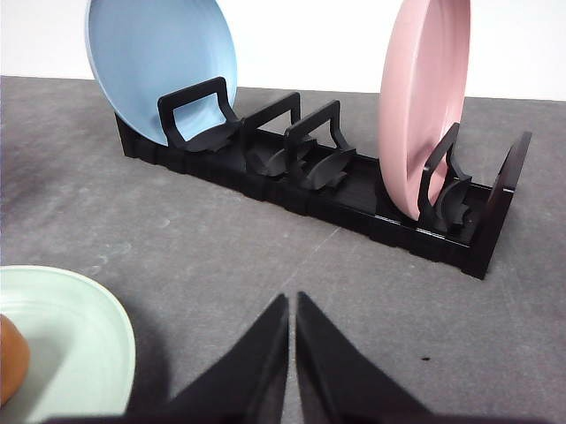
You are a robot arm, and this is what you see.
Operator: How far does the camera sit from the spot at pixel <401, 329>?
Robot: Somewhere near 10.4 inches.
Operator: Given 20 inches, is the pink plate at pixel <423, 102> nearer the camera than that?
Robot: Yes.
Operator: How far away from the viewer does the potato at pixel <11, 361> sit?
Robot: I'd say 8.1 inches.
Operator: What is the depth value of the spot at pixel <317, 184>?
Robot: That's 15.1 inches.
